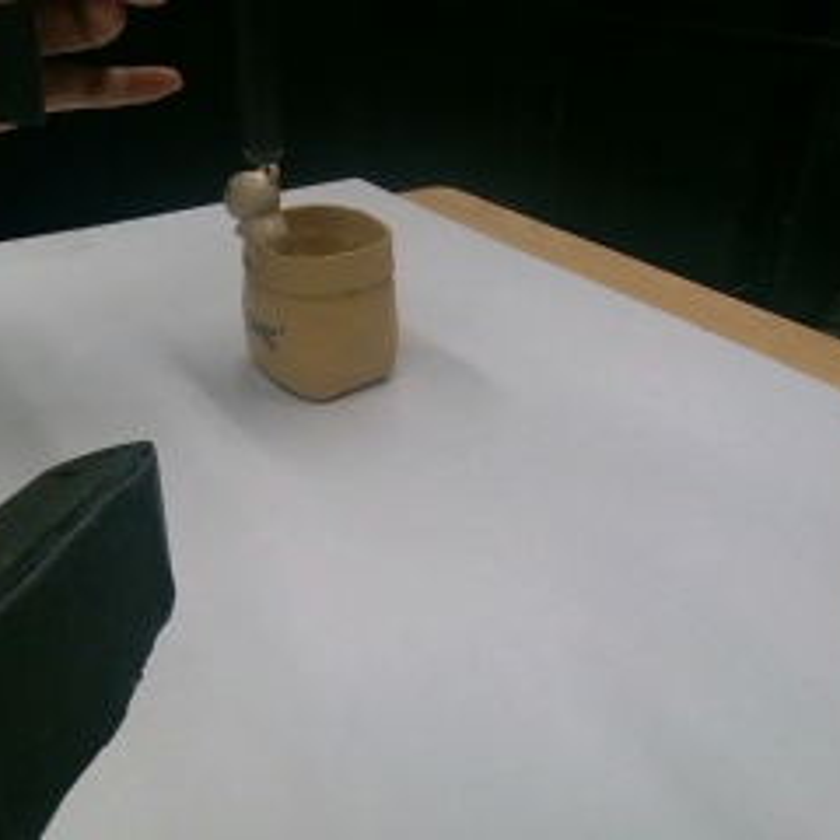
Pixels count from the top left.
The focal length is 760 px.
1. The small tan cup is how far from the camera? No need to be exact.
34 cm
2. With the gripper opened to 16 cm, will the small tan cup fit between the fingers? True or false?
true
